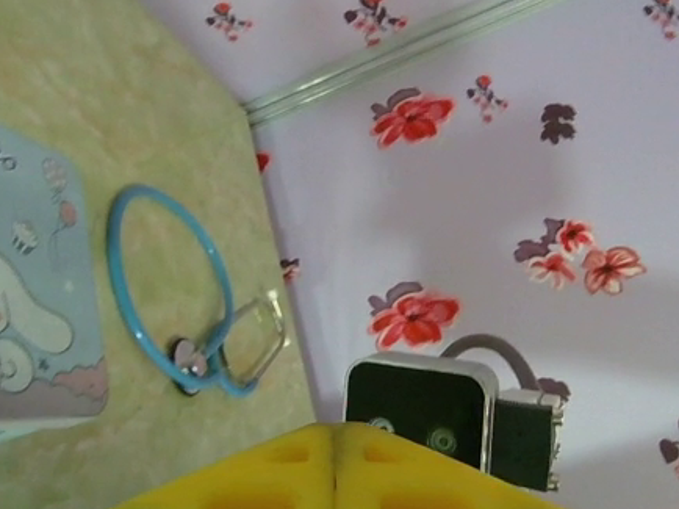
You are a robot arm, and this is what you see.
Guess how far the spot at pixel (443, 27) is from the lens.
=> 842 mm
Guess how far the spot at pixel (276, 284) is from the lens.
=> 753 mm
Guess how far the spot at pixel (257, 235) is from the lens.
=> 747 mm
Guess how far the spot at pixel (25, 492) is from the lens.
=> 307 mm
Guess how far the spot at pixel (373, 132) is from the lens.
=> 866 mm
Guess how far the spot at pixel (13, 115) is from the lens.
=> 391 mm
